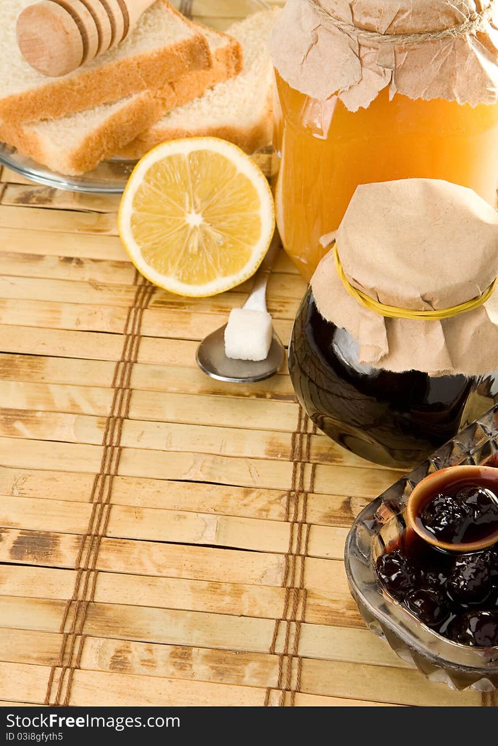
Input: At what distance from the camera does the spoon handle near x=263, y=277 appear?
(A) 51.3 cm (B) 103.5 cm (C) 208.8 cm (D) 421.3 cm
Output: A
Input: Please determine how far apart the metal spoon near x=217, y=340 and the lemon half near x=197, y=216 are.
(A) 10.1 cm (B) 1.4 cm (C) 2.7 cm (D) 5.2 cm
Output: D
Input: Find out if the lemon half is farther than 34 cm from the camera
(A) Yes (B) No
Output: A
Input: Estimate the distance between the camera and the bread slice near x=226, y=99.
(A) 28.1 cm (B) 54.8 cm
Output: B
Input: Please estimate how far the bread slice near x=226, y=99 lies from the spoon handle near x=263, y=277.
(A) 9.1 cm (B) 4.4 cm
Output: A
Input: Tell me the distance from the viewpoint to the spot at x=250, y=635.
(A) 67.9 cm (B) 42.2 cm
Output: B
